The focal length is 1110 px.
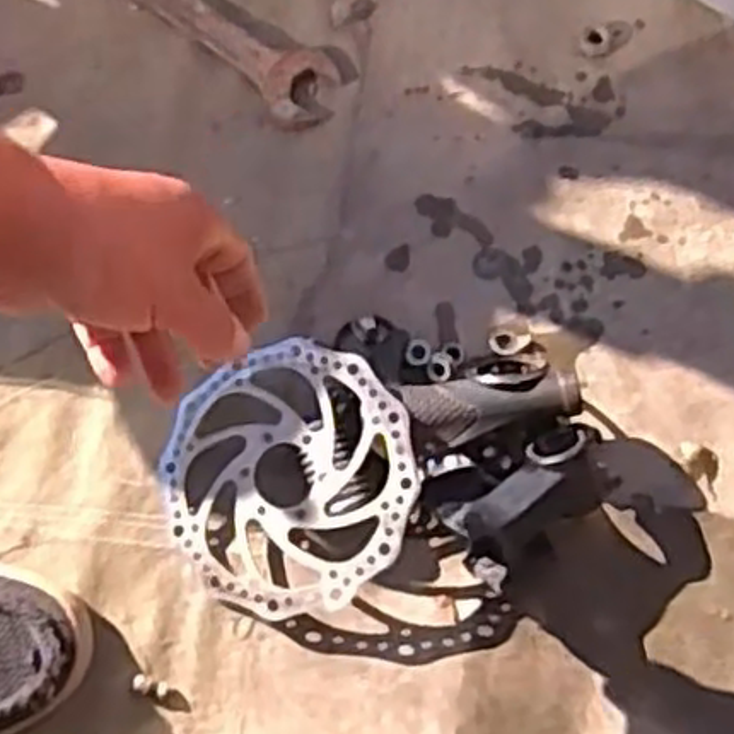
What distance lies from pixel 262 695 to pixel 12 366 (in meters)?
0.25

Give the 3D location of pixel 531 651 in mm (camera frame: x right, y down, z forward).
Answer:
(92, 157, 639)

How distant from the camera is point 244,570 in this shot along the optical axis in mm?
644

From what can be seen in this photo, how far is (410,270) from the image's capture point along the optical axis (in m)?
0.70

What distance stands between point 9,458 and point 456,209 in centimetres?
31.6

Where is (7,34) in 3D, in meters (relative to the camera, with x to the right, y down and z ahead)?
(-0.247, -0.228, 0.739)

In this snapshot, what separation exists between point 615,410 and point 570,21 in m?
0.27

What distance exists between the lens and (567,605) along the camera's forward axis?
649mm

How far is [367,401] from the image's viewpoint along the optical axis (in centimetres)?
63.4

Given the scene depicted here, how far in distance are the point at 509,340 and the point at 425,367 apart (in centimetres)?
5.5

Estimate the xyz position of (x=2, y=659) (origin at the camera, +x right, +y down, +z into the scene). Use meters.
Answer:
(-0.195, 0.155, 0.605)

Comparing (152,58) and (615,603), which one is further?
(152,58)

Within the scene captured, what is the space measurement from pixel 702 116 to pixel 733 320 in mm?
141

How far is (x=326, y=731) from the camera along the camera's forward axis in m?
0.63

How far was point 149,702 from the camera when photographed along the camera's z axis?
629mm

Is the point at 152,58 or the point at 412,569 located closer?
the point at 412,569

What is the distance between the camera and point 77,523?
65.8 cm

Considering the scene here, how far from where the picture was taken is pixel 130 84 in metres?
0.74

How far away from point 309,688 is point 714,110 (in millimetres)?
445

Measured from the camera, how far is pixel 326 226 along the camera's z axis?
70.9cm

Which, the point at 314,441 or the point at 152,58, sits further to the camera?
the point at 152,58
